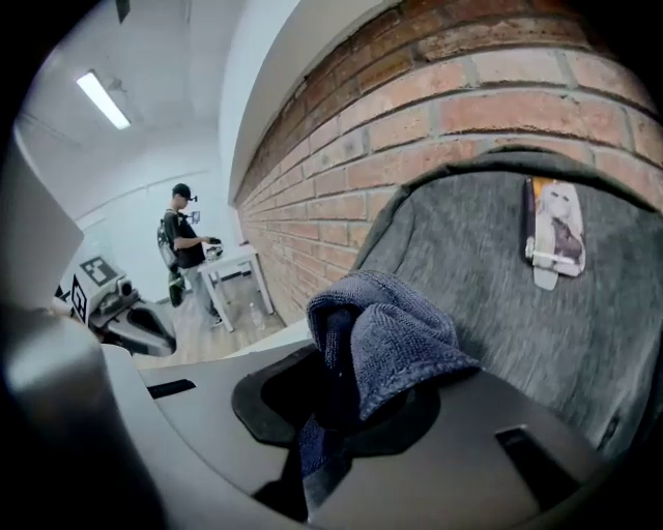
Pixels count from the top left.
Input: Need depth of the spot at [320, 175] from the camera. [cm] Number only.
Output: 35.5
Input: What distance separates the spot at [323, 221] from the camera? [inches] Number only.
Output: 15.9
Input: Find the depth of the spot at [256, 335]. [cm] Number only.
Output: 142.3
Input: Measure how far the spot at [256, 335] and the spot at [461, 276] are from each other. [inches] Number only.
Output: 70.3
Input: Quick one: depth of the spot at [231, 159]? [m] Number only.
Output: 0.698
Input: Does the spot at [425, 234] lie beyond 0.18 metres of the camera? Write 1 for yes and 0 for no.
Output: 0
